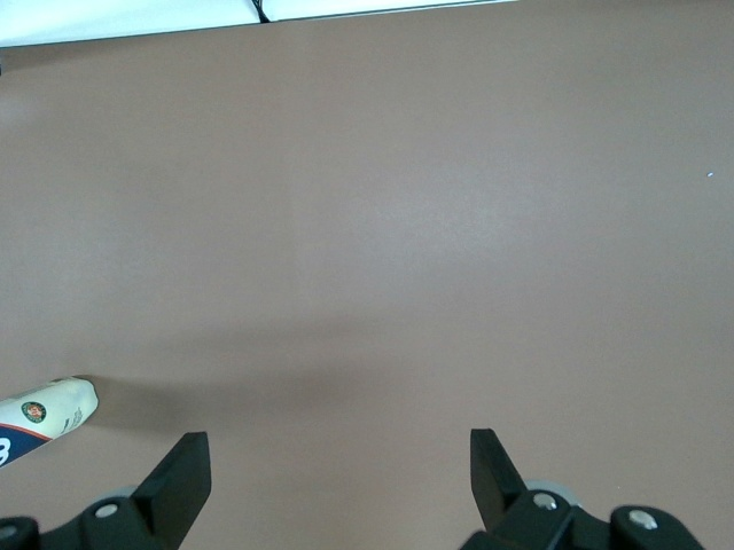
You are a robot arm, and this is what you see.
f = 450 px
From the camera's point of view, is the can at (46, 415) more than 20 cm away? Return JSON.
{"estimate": true}

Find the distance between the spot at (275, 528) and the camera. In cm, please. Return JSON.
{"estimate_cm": 64.6}

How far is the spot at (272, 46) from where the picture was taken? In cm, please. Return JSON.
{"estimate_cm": 62.6}

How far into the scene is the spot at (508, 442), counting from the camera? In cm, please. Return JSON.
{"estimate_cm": 63.4}

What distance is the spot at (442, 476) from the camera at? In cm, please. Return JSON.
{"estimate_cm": 63.8}

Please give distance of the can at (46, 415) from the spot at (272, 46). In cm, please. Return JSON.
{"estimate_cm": 56.2}

